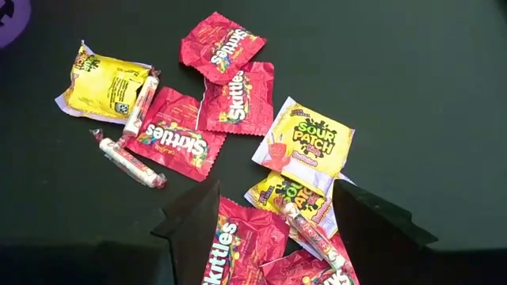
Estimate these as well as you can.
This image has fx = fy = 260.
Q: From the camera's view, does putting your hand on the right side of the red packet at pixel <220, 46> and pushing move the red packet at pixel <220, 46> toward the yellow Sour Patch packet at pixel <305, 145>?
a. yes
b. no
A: b
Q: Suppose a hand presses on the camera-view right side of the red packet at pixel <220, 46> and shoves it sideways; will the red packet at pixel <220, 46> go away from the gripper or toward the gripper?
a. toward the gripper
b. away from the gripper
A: b
